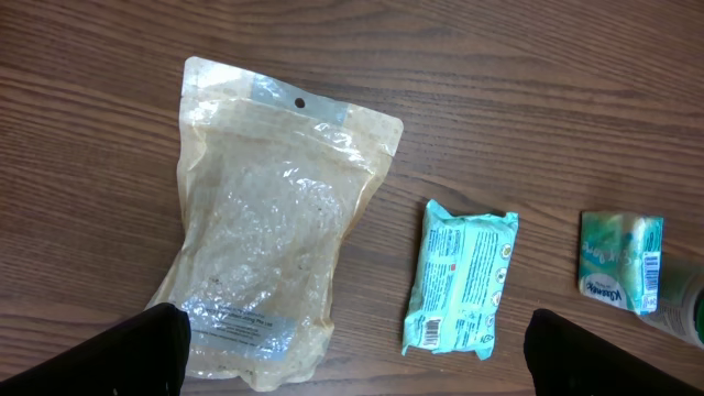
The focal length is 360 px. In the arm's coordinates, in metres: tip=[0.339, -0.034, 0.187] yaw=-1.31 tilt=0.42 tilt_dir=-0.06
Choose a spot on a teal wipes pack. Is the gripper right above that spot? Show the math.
Teal wipes pack: pixel (468, 241)
Spot straight below the gripper: (319, 233)
Gap right in the image ≈ 0.114 m
Gap up in the image ≈ -0.008 m
Image right, in the arm's axes = (cos(yaw), sin(yaw)) = (cos(-1.31), sin(-1.31)) = (0.258, -0.966)
Image up, in the arm's axes = (-sin(yaw), cos(yaw)) = (0.966, 0.258)
Move = gap right * image right + gap up * image up = 0.114 * (0.258, -0.966) + (-0.008) * (0.966, 0.258) = (0.022, -0.112) m
Target = tip + move = (0.339, -0.034) + (0.022, -0.112) = (0.361, -0.146) m
Distance to move = sqrt(0.022^2 + (-0.112)^2) = 0.114 m
Lined up (within 0.02 m)? 0.114 >= 0.02, so no
